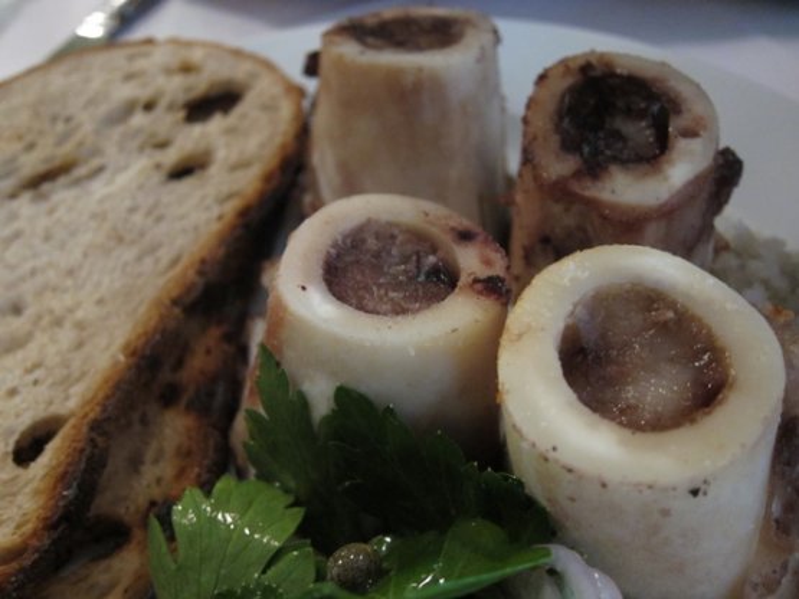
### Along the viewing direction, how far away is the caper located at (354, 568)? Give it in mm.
It's about 230 millimeters away.

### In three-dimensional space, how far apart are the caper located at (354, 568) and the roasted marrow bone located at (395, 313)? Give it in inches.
2 inches or so.

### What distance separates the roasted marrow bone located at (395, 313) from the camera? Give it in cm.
Roughly 25 centimeters from the viewpoint.

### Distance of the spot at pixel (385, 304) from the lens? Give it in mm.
I'd say 251 millimeters.

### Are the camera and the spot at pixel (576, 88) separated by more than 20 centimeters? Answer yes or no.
yes

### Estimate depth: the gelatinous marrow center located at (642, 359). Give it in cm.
Estimated at 23 centimeters.

